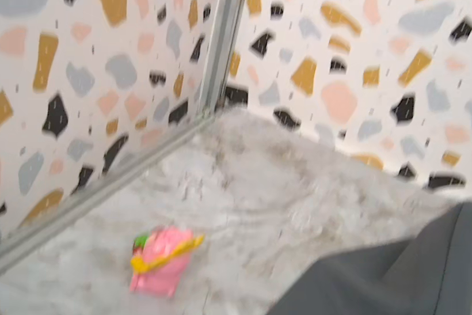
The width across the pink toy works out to 1.6 inches.
